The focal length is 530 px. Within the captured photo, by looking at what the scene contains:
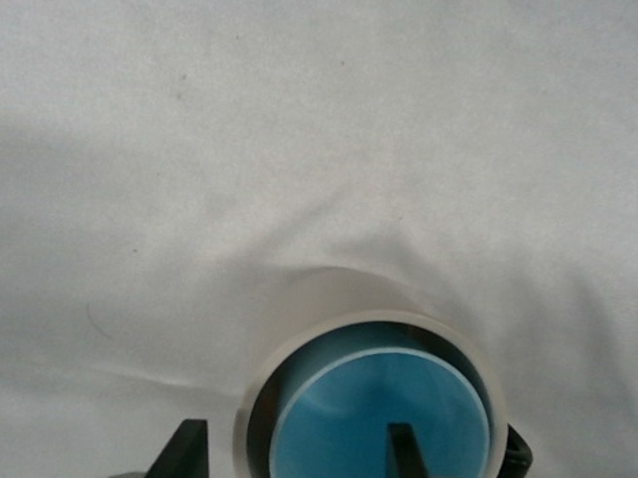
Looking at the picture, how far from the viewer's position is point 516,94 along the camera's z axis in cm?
24.5

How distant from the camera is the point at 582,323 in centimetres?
26.5

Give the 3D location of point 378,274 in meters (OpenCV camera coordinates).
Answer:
(0.029, 0.017, 0.250)

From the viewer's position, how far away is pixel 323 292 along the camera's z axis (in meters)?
0.240

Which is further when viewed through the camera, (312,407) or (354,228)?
(354,228)

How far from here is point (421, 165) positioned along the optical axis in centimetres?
24.5

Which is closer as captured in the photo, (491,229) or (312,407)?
(312,407)

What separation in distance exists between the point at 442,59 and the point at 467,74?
0.52 inches

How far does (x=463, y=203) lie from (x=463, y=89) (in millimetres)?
52

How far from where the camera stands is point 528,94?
0.245m

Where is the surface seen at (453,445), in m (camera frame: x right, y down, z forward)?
(0.051, 0.078, 0.193)

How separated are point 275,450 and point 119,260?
4.61 inches

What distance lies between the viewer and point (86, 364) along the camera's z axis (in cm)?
24.3

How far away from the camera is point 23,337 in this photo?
238 millimetres

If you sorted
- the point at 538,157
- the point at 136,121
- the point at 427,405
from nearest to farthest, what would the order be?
the point at 427,405
the point at 136,121
the point at 538,157

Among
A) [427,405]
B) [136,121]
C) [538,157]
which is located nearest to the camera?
[427,405]

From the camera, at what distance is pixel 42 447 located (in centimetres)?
24.6

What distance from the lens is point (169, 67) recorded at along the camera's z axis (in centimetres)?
22.8

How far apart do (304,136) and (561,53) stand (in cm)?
12.5

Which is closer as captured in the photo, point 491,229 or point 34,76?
point 34,76

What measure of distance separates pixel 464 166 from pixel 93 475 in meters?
0.231

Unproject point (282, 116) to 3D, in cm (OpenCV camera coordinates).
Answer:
(-1.6, -5.4, 23.6)

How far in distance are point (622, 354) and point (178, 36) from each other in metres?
0.266
